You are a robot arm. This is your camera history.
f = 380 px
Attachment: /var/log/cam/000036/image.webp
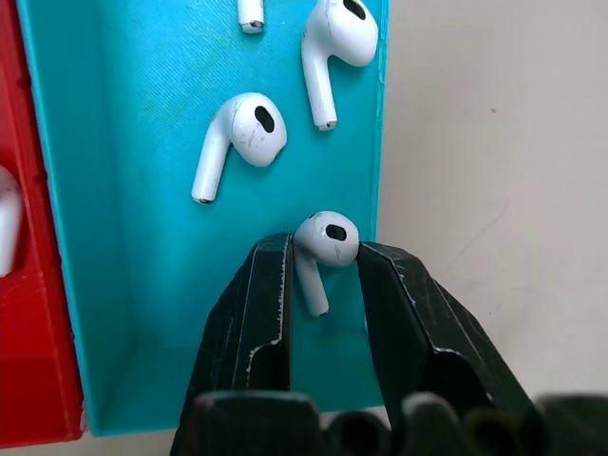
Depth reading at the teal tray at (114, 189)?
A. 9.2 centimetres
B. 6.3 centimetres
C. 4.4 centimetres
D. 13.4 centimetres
A. 9.2 centimetres
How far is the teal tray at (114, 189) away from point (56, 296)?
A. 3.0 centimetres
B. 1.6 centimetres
A. 3.0 centimetres
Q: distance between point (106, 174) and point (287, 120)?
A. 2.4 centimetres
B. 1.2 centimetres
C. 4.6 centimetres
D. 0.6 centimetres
C. 4.6 centimetres
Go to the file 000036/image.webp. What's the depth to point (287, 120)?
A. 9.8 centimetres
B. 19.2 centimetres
A. 9.8 centimetres
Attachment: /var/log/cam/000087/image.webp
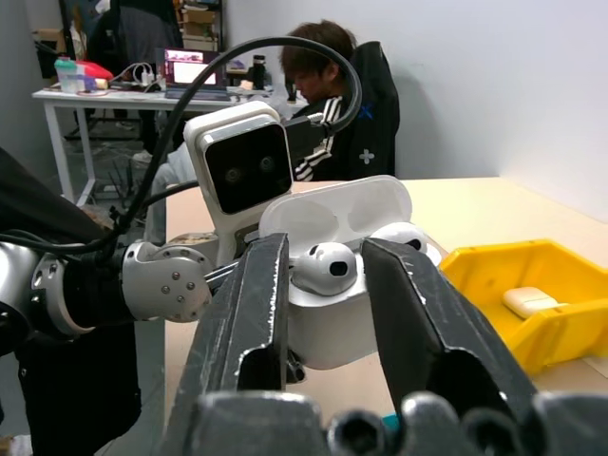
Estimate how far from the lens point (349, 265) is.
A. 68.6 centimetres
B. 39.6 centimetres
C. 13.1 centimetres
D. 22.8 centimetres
C. 13.1 centimetres
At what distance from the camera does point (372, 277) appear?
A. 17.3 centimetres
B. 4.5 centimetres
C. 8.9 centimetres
C. 8.9 centimetres
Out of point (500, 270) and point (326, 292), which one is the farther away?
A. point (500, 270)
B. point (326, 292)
A. point (500, 270)
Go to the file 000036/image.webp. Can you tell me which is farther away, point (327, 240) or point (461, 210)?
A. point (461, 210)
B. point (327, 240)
A. point (461, 210)
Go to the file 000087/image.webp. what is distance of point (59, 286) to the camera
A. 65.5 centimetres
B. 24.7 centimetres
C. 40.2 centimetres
B. 24.7 centimetres
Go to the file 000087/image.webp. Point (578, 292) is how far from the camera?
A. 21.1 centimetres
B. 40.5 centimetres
B. 40.5 centimetres
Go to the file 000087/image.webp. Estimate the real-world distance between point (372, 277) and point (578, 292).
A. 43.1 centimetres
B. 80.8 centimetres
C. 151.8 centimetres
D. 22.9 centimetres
A. 43.1 centimetres
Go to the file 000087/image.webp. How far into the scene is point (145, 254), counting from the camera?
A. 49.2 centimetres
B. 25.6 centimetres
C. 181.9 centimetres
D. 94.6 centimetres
B. 25.6 centimetres
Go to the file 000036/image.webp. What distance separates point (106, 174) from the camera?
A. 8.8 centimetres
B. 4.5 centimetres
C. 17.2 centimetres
A. 8.8 centimetres
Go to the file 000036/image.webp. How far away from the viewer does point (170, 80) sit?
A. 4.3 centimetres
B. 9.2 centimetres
B. 9.2 centimetres
